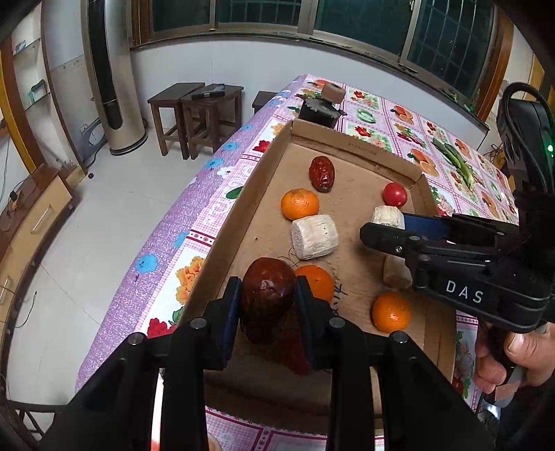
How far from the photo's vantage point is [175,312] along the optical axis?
5.48 inches

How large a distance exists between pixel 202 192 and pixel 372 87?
1.32 m

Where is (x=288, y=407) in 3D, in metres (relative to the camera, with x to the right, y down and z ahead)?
(0.014, 0.121, 0.106)

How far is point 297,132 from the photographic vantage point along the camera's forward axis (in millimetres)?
264

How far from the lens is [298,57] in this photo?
0.98m

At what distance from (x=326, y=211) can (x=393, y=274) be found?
92mm

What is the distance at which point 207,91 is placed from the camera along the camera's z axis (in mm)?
1080

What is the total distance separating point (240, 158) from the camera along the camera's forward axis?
0.25 metres

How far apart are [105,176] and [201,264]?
166.9cm

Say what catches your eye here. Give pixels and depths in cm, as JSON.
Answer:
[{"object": "cardboard tray", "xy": [354, 149], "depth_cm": 25.6}, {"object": "dark red date", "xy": [267, 295], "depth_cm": 9.9}]

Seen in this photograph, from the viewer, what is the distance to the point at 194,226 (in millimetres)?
184

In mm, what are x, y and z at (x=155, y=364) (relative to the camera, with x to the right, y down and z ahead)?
(-44, 54, 63)

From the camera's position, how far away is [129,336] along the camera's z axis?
64mm

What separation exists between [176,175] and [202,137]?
31.6 centimetres

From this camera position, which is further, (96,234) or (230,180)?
(96,234)

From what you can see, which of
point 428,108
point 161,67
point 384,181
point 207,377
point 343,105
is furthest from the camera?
point 161,67

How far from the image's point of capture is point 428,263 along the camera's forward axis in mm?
77
